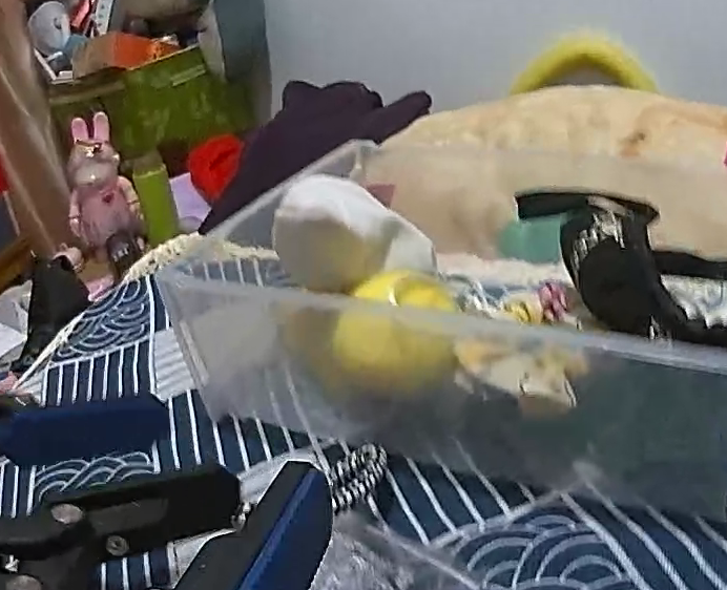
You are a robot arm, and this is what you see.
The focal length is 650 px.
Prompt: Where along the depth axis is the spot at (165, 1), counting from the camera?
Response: 1626 mm

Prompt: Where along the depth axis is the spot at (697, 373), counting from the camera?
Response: 161 mm

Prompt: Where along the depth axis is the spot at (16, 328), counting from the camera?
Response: 871 mm

